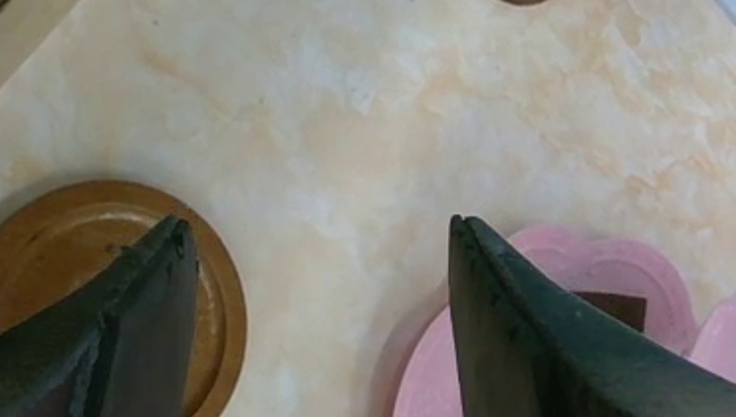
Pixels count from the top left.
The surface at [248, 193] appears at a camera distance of 36.8 cm.
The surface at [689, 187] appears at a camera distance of 54.4 cm.
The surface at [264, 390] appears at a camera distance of 35.9 cm.
